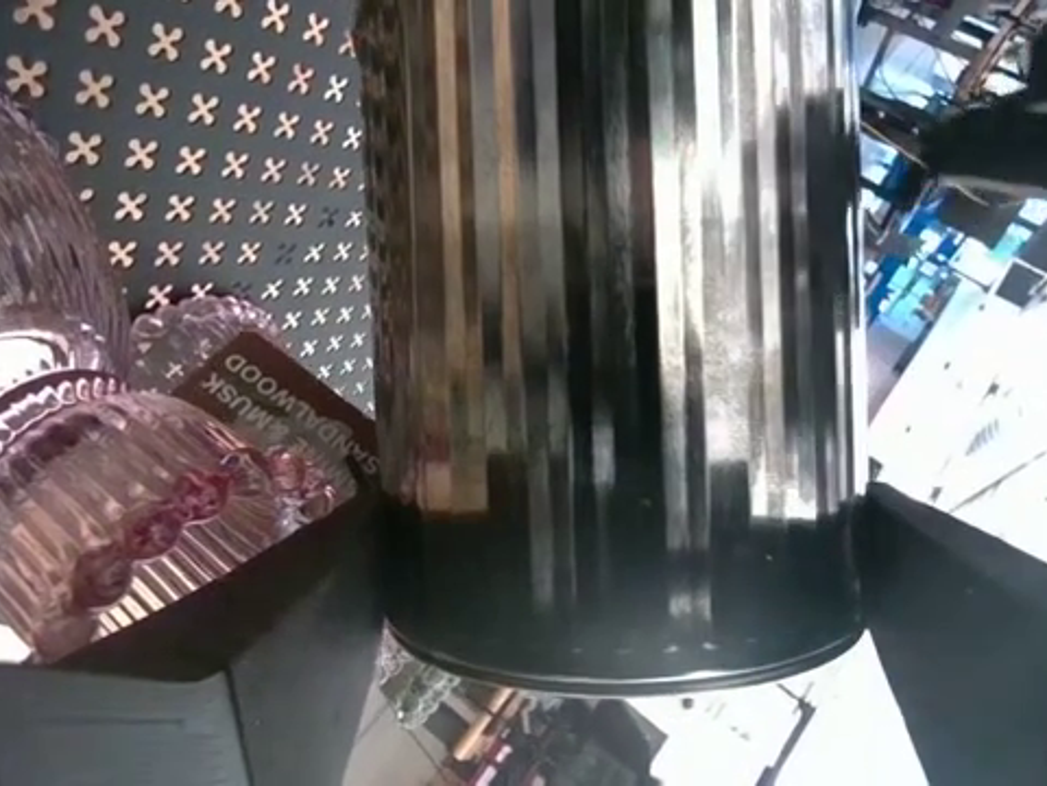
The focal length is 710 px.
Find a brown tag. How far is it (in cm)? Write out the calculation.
Pixel: (251, 385)
Opposite edges: (268, 446), (312, 376)
Size in pixels = sqrt((312 - 268)**2 + (446 - 376)**2) = 83 px
Real size ~ 1.7 cm
Depth = focal length * real size / size in pixels = 710 * 1.7 / 83 = 14.5 cm
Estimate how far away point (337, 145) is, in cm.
17.3
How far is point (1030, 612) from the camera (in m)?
0.066
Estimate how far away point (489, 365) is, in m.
0.083
